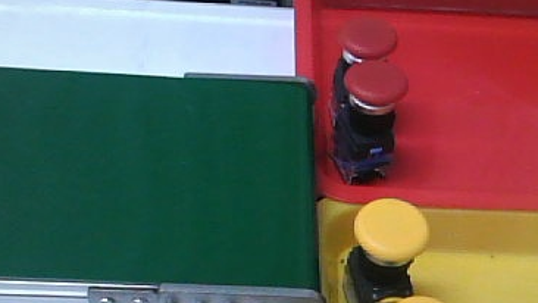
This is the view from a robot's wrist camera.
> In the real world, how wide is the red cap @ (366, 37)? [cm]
3.4 cm
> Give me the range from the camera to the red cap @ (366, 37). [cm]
44.8 cm
